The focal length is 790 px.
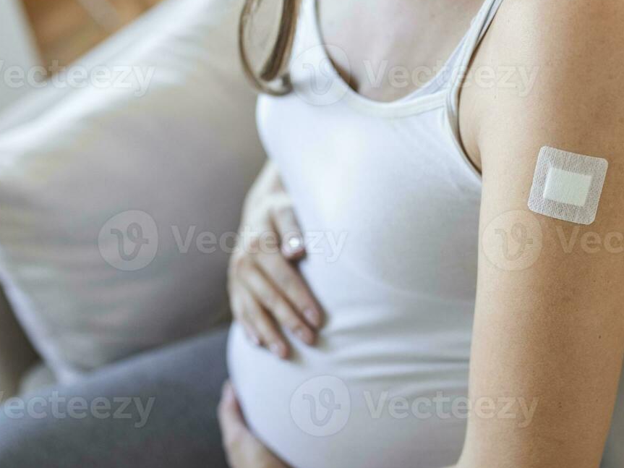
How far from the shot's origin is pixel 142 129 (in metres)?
1.04

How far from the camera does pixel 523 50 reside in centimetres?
50

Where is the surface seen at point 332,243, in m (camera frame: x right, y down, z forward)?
(0.02, 0.01, 0.72)

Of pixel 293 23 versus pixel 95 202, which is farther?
pixel 95 202

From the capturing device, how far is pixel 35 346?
1144 millimetres

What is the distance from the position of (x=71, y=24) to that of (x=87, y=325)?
6.18 ft

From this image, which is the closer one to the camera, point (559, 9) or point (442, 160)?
point (559, 9)

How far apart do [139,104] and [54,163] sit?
0.14m

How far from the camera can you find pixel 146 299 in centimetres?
105

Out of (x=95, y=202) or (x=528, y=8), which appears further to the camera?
(x=95, y=202)

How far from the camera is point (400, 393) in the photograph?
0.72 m

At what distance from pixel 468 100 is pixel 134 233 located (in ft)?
1.92

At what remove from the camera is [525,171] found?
494mm

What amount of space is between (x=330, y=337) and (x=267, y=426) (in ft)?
0.43

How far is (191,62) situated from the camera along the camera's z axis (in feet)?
3.71

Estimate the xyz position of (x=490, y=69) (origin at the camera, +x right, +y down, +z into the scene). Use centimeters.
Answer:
(12, -11, 53)

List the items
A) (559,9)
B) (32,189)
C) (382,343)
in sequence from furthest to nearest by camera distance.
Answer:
(32,189) → (382,343) → (559,9)

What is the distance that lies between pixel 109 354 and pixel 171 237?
0.18 metres

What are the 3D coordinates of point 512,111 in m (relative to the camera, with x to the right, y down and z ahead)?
(0.13, -0.08, 0.50)

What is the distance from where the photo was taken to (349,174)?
0.66 m

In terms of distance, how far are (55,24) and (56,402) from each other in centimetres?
199

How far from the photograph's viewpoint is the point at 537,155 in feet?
1.60

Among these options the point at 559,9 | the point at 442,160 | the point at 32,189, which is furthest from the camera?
the point at 32,189
